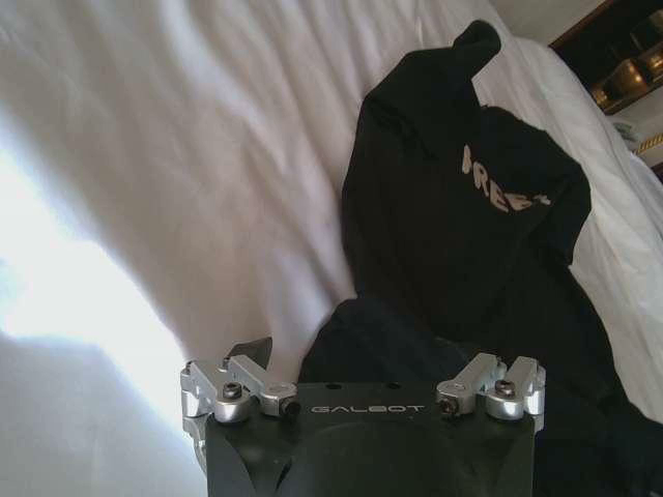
From the camera's point of view, is the clothes at x=456, y=237 or pixel x=642, y=83 farther away?
Measured from the camera, the farther of pixel x=642, y=83 and the clothes at x=456, y=237 is pixel x=642, y=83.

Does the camera see pixel x=505, y=209 at a greater distance than pixel x=616, y=329?
nope

Which lies at a shorter distance from the camera: pixel x=41, y=375 or pixel x=601, y=402?
Looking at pixel x=41, y=375 and pixel x=601, y=402, the camera sits closer to pixel x=41, y=375.

How far into the scene is pixel x=612, y=296, counting from the camera (mm)?
Seen from the camera, pixel x=612, y=296 lies at a depth of 754 millimetres.

